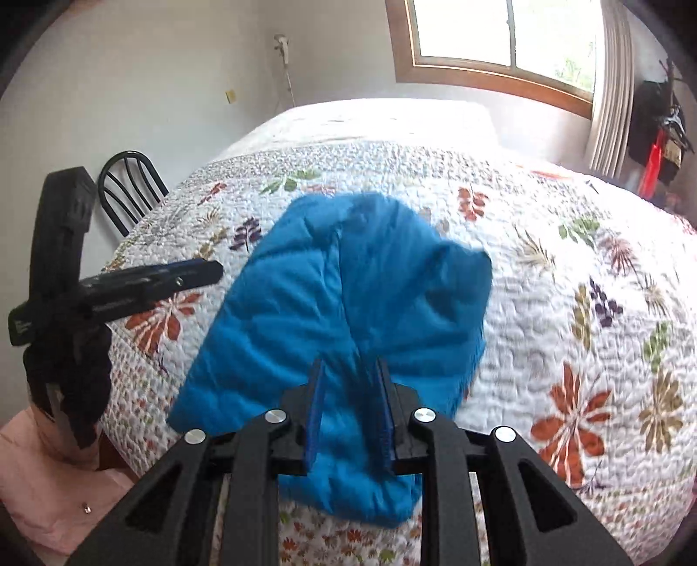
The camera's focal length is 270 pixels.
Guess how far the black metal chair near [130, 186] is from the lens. Its depth is about 90.5 centimetres.
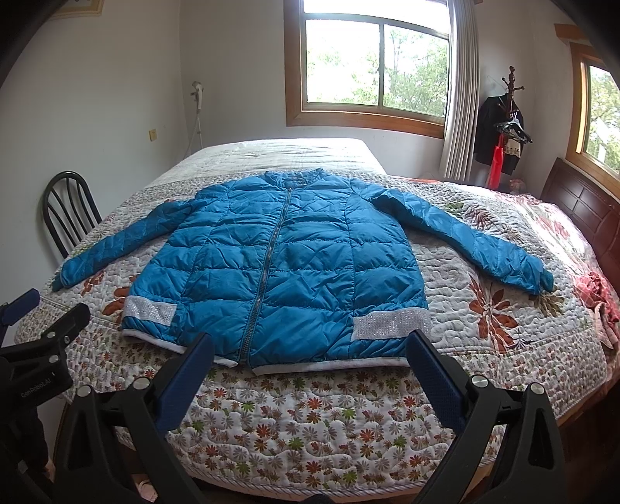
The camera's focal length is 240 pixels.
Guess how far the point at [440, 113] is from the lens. Its depth is about 171.2 centimetres.
